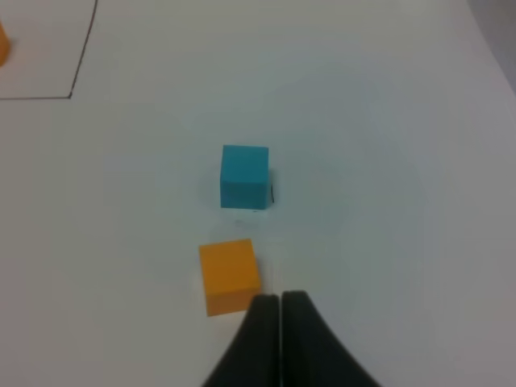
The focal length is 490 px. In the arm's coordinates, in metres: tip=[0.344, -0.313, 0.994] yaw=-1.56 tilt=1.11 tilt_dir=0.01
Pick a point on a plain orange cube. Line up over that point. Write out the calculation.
Plain orange cube: at (228, 262)
Going straight down, the gripper lands: below the picture
Gap right in the picture ≈ -0.016 m
Gap up in the picture ≈ 0.147 m
Picture right, in the arm's axes = (cos(yaw), sin(yaw)) = (cos(-1.56), sin(-1.56)) = (0.011, -1.000)
Picture up, in the arm's axes = (-sin(yaw), cos(yaw)) = (1.000, 0.011)
Move = gap right * picture right + gap up * picture up = -0.016 * (0.011, -1.000) + 0.147 * (1.000, 0.011) = (0.147, 0.018) m
Target = tip + move = (0.344, -0.313) + (0.147, 0.018) = (0.491, -0.295) m
Distance to move = sqrt(0.147^2 + 0.018^2) = 0.148 m
Lined up before moving (within 0.02 m)? 0.148 >= 0.02, so no
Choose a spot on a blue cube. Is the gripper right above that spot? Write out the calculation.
Blue cube: at (244, 171)
Going straight down, the gripper lands: below the picture
Gap right in the picture ≈ -0.004 m
Gap up in the picture ≈ 0.232 m
Picture right, in the arm's axes = (cos(yaw), sin(yaw)) = (cos(-1.56), sin(-1.56)) = (0.011, -1.000)
Picture up, in the arm's axes = (-sin(yaw), cos(yaw)) = (1.000, 0.011)
Move = gap right * picture right + gap up * picture up = -0.004 * (0.011, -1.000) + 0.232 * (1.000, 0.011) = (0.232, 0.007) m
Target = tip + move = (0.344, -0.313) + (0.232, 0.007) = (0.576, -0.306) m
Distance to move = sqrt(0.232^2 + 0.007^2) = 0.232 m
Lined up (within 0.02 m)? 0.232 >= 0.02, so no
